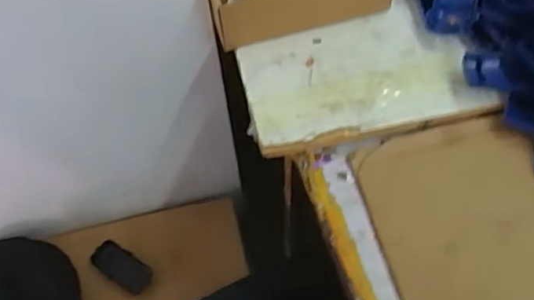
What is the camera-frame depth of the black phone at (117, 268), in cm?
91.4
